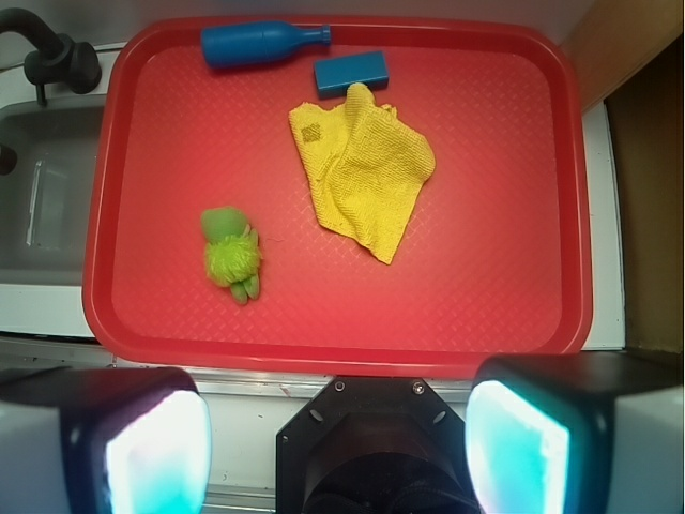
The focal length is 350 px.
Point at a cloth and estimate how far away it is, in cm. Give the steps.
Position in the image: (367, 163)
Edges: (290, 123), (416, 199)
Apparent span = sqrt((416 - 290)**2 + (199 - 123)**2) = 147 px
Real span ~ 12.1 cm
Distance from the camera = focal length * real span / apparent span = 350 * 12.1 / 147 = 28.8 cm
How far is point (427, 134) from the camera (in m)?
0.30
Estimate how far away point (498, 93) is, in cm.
30.2
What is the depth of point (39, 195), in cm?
31.1
